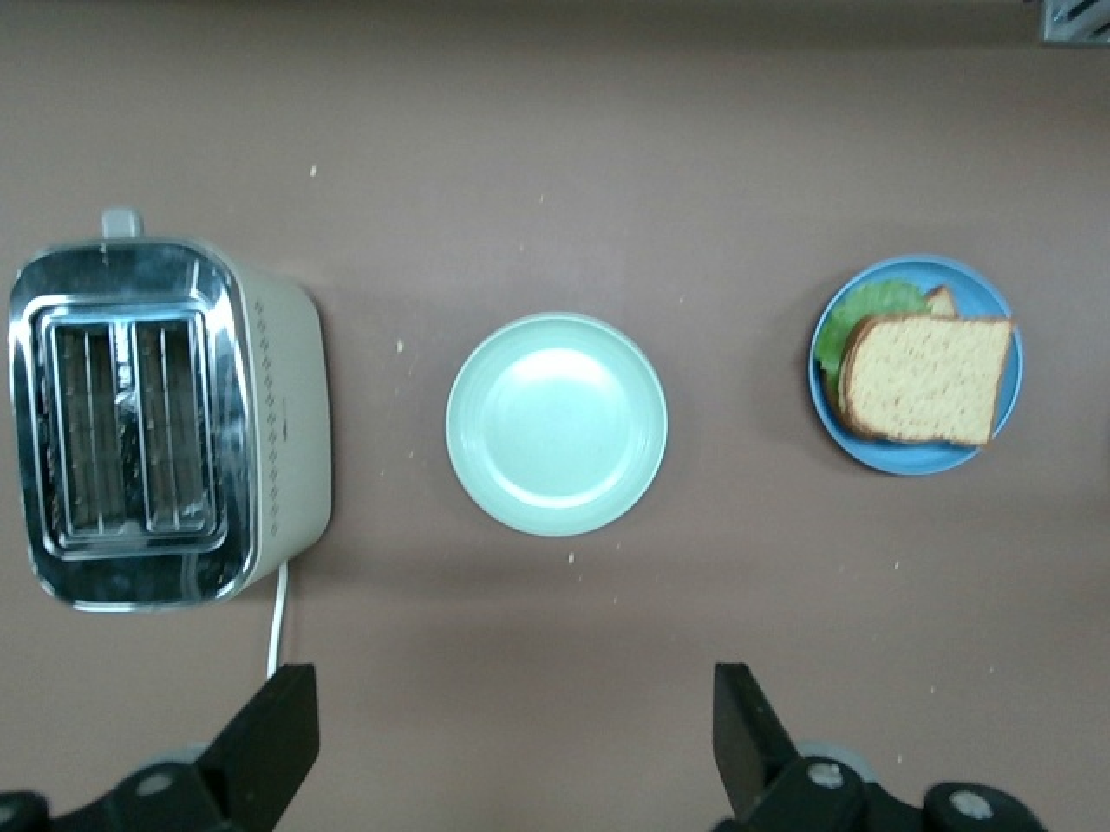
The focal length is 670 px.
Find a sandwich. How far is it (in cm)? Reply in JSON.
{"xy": [927, 377], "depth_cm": 56.8}
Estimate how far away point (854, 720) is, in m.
0.65
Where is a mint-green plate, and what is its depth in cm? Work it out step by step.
Location: (555, 422)
Endpoints: (556, 314), (556, 536)
Apparent size = 536 - 314 = 222 px
True size: about 20.1 cm
Distance from the camera = focal length * true size / apparent size = 670 * 20.1 / 222 = 60.7 cm
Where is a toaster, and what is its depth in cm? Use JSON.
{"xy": [163, 425], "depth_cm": 46.1}
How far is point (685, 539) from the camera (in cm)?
63.6
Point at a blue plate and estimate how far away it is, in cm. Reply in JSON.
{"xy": [1001, 418], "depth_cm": 61.4}
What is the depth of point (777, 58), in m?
0.62
